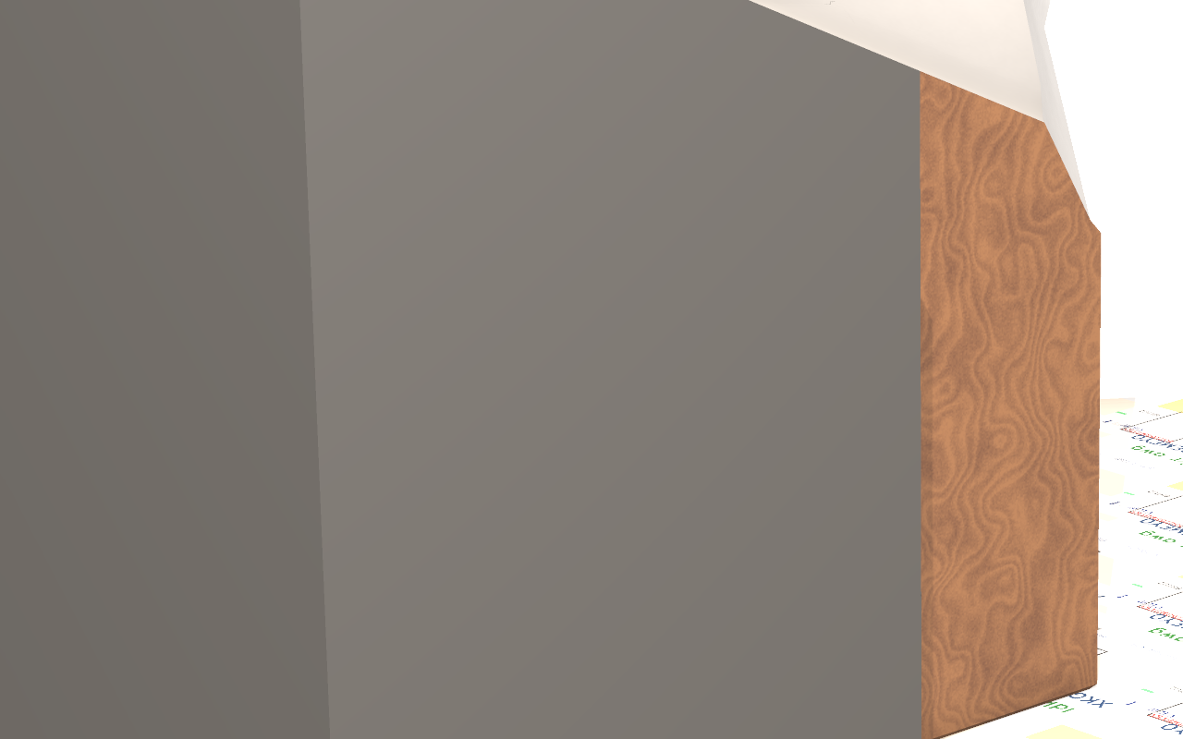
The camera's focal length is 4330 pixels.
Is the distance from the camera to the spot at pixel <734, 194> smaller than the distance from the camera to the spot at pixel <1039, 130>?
yes

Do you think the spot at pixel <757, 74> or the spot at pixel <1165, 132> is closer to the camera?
the spot at pixel <1165, 132>

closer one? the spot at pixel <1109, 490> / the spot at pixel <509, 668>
the spot at pixel <509, 668>

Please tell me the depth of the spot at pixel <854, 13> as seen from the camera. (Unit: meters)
0.57 m

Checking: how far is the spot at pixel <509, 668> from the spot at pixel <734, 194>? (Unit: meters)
0.28 m

